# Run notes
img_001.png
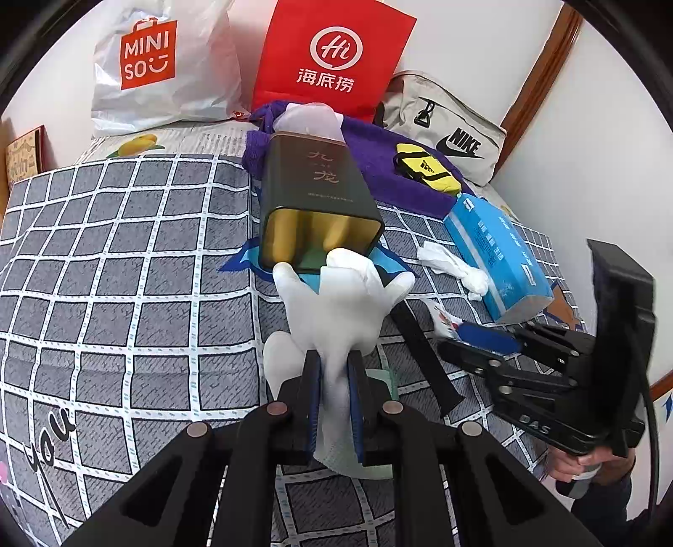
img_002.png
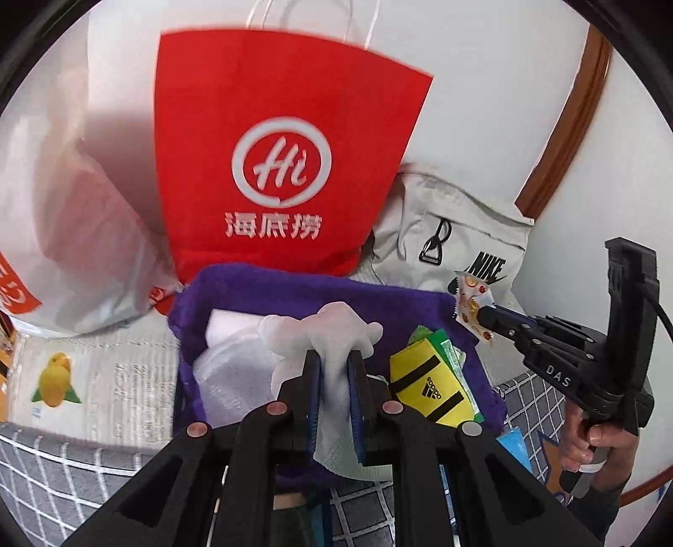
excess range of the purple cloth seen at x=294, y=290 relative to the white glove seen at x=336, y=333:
16.0 cm
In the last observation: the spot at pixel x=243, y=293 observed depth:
27.1 cm
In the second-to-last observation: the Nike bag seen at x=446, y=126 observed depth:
40.6 cm
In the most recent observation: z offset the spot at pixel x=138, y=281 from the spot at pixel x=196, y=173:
3.4 cm
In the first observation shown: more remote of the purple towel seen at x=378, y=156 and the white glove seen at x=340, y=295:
The purple towel
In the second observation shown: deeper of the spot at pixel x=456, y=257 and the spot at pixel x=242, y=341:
The spot at pixel x=456, y=257
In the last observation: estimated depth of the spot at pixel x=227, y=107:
14.5 cm
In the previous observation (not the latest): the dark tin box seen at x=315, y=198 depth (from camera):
15.5 cm
